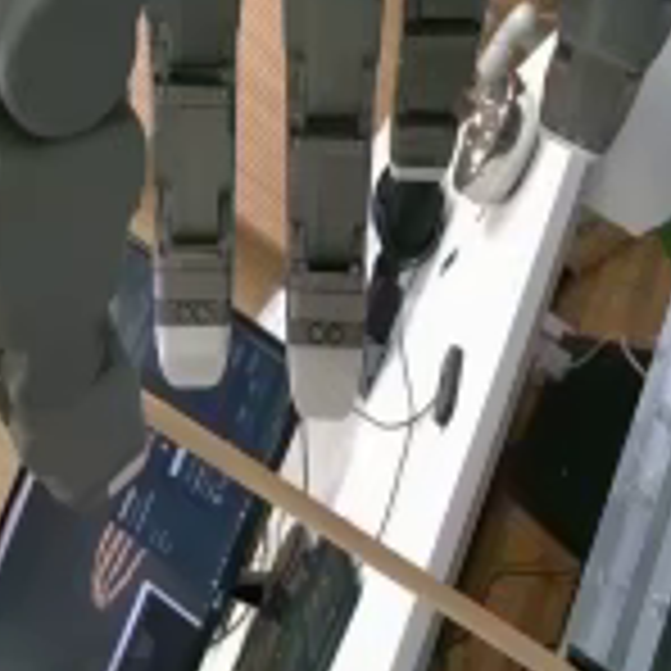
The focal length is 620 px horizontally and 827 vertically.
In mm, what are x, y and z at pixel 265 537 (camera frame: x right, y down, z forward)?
(-124, 265, 1096)

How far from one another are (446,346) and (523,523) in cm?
124.6

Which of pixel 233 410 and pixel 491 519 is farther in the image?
pixel 491 519

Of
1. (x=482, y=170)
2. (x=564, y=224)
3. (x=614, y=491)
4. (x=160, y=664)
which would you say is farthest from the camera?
(x=160, y=664)

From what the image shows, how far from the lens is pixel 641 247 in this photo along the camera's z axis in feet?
5.887

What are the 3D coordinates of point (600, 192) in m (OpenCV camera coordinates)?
(0.257, -0.105, 0.614)

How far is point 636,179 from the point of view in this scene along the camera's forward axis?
615 millimetres

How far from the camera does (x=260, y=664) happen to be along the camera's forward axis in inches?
32.13

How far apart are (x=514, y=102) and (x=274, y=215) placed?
1856 mm

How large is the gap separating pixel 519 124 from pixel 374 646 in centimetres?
40.9

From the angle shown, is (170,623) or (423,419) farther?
(170,623)

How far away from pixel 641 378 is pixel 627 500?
625 millimetres

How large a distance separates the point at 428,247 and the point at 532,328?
32.2cm

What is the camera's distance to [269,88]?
2470 millimetres

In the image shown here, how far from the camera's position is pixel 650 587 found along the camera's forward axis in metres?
0.216

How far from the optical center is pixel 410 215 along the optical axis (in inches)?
33.60

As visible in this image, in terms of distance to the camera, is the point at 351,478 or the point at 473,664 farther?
the point at 473,664

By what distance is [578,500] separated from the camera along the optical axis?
0.802 metres

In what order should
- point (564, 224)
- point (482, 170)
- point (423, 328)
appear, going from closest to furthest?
point (564, 224) → point (482, 170) → point (423, 328)

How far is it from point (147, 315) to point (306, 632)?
0.387 metres

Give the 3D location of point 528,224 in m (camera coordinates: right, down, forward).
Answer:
(0.181, -0.080, 0.595)

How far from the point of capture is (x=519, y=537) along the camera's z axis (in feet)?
5.809

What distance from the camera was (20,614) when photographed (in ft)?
2.791
